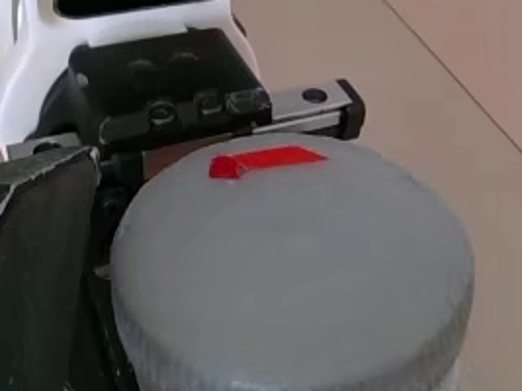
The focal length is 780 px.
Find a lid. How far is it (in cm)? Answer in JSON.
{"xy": [294, 296], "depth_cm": 9.1}
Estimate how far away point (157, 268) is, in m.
0.096
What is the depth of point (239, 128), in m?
0.152
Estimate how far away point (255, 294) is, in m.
0.092
